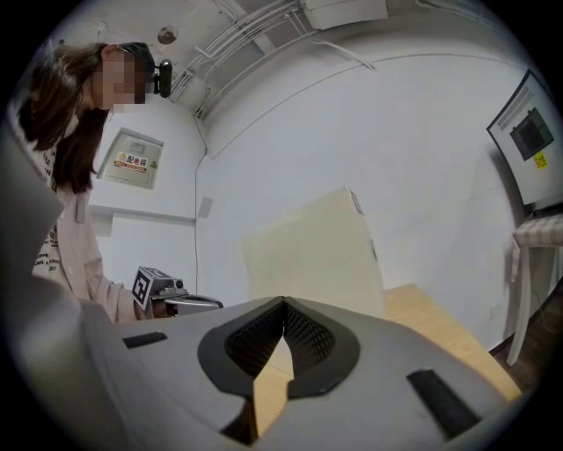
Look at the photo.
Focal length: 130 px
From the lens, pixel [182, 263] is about 878 mm away.
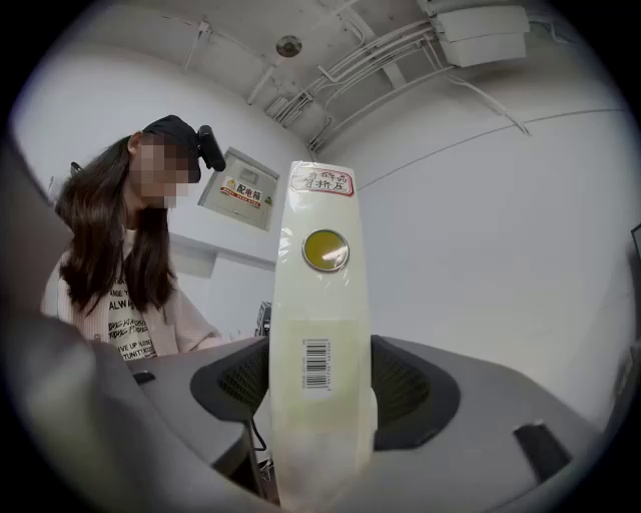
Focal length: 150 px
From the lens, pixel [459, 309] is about 564 mm away.
